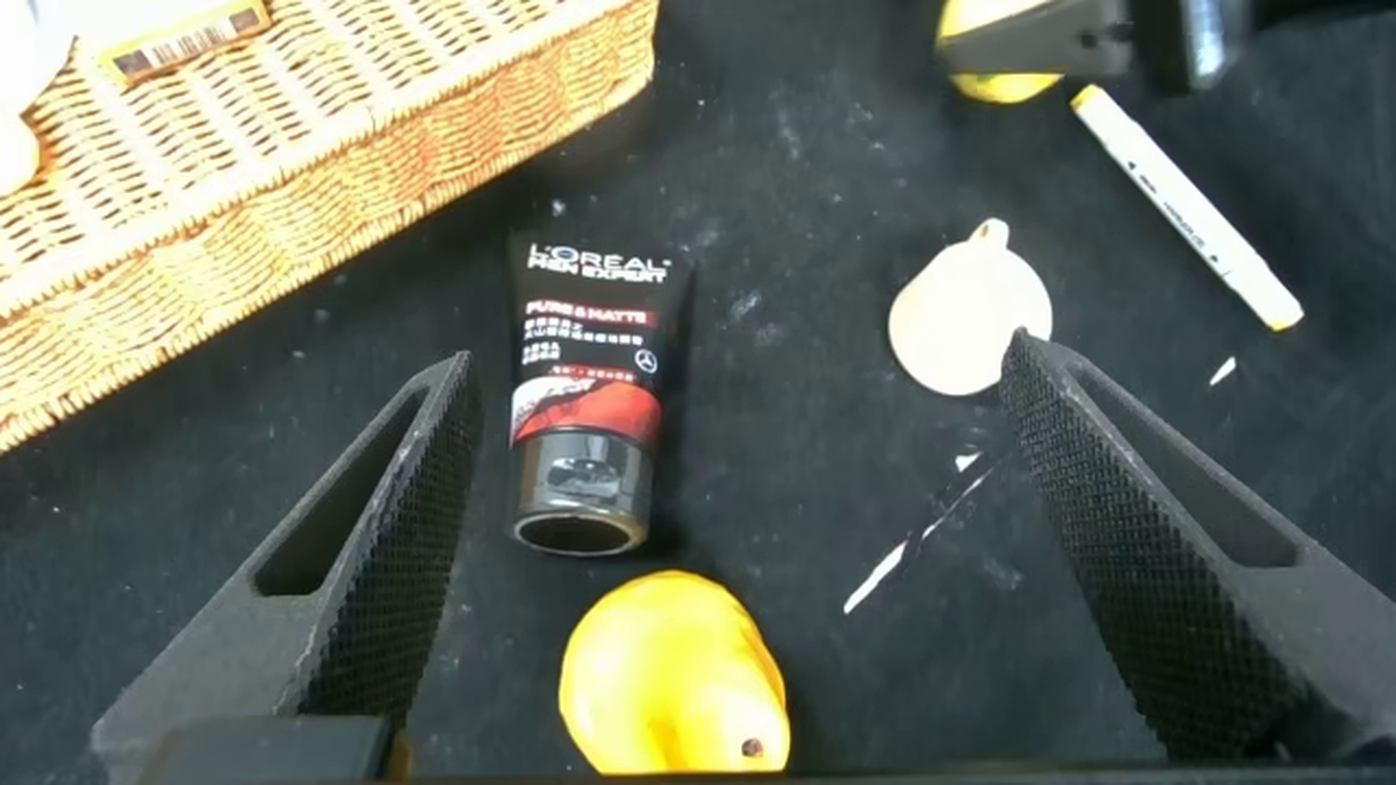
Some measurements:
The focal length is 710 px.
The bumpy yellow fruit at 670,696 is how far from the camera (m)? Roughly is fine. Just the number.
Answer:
0.19
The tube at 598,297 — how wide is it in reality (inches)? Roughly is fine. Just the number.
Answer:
2
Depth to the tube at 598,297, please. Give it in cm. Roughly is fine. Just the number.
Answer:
27
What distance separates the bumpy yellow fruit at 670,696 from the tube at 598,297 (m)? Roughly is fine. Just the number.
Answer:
0.15
